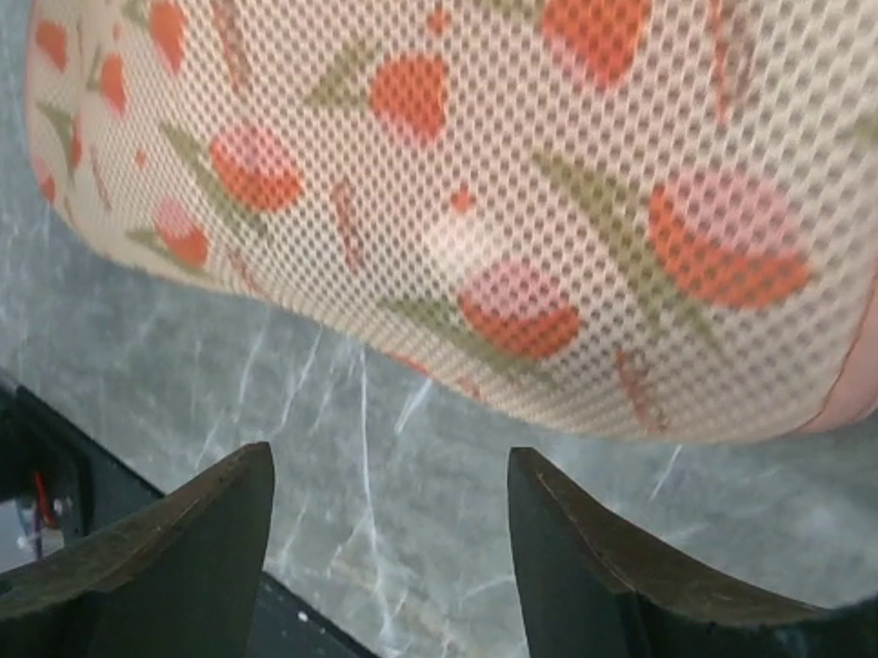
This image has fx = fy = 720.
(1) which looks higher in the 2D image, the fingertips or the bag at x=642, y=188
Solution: the bag at x=642, y=188
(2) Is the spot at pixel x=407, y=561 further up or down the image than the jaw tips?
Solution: down
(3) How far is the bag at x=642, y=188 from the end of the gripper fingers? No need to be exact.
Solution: 7 cm
